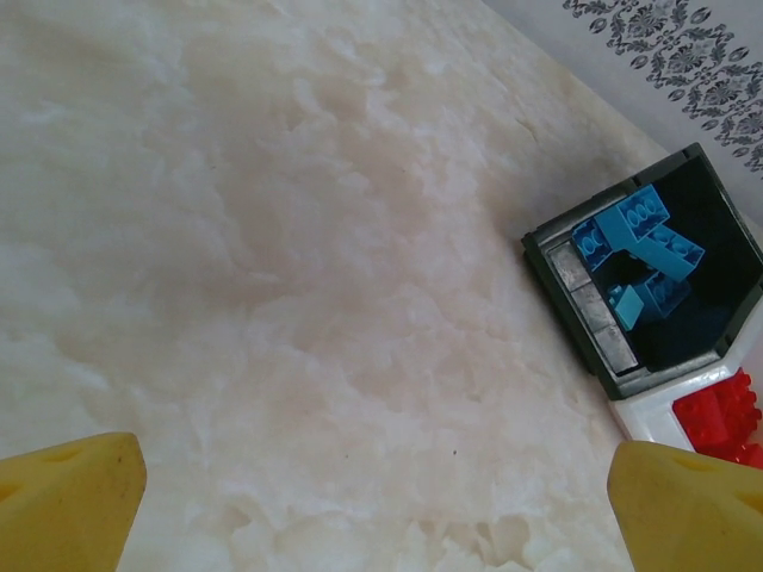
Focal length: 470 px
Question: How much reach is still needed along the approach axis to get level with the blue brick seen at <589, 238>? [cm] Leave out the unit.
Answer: 25.4

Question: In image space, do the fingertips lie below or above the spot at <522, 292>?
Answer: below

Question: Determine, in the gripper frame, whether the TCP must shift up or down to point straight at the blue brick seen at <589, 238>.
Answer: down

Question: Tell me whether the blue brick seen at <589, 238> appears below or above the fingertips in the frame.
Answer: above

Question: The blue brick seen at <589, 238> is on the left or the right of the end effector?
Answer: right

